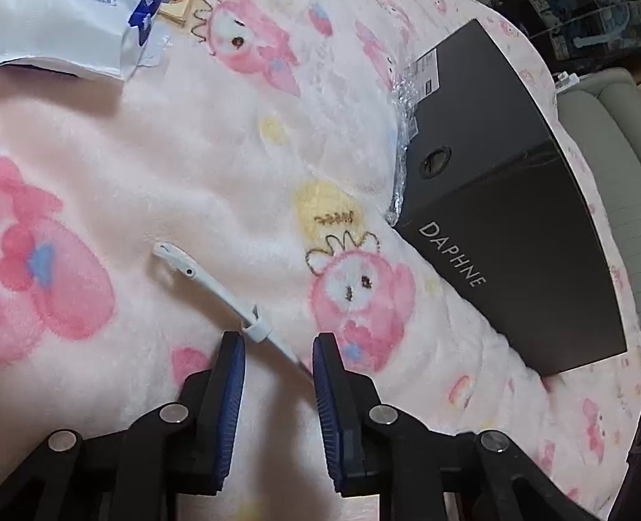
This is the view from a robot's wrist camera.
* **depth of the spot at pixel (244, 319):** 12.2 centimeters
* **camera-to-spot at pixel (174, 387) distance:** 9.9 centimeters
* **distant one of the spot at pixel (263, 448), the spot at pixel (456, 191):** The spot at pixel (456, 191)
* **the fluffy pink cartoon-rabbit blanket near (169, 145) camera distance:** 12.3 centimeters
